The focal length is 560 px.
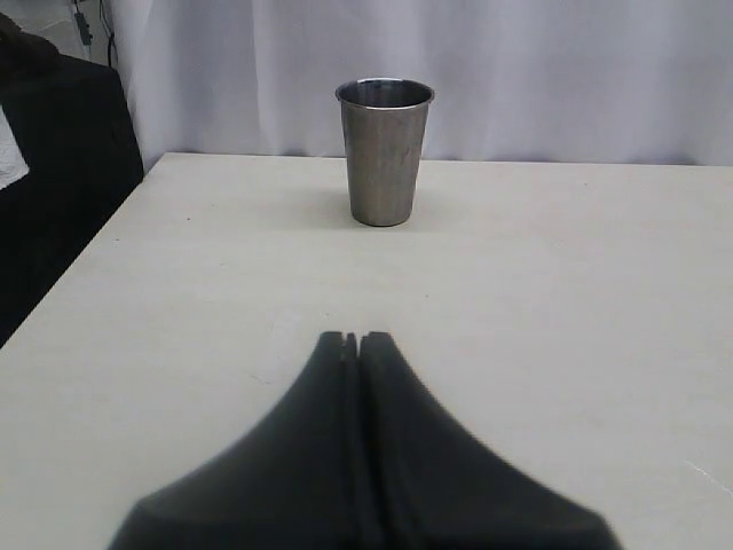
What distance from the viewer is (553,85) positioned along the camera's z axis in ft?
2.10

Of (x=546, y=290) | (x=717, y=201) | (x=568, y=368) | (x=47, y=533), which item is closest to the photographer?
(x=47, y=533)

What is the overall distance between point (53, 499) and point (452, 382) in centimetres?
24.2

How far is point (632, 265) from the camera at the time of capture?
1.634 feet

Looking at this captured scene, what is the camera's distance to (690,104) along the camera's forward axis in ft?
2.13

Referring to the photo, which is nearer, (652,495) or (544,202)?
(652,495)

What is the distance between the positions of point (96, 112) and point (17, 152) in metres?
0.09

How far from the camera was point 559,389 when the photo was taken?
0.37 meters

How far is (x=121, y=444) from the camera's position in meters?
0.33

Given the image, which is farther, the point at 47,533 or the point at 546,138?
the point at 546,138

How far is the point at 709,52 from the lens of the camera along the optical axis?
2.030 feet

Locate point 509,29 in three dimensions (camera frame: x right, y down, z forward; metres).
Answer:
(0.155, -0.236, 0.610)

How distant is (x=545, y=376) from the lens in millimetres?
383

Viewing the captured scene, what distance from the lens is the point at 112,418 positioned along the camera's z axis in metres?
0.35

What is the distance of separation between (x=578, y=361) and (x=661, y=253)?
0.596ft

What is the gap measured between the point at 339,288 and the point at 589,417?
0.21 m

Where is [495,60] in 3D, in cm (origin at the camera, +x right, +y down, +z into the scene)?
(14.5, -21.0, 62.8)

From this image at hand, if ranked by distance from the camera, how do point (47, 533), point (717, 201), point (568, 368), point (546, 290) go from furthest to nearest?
point (717, 201) > point (546, 290) > point (568, 368) > point (47, 533)

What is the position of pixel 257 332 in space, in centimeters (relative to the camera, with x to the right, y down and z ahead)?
(-7.9, 6.2, 41.8)

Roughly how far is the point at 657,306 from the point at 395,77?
1.188 ft

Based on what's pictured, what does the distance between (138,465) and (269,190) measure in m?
0.35

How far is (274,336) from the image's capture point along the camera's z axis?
0.41 meters

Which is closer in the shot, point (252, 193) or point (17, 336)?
point (17, 336)
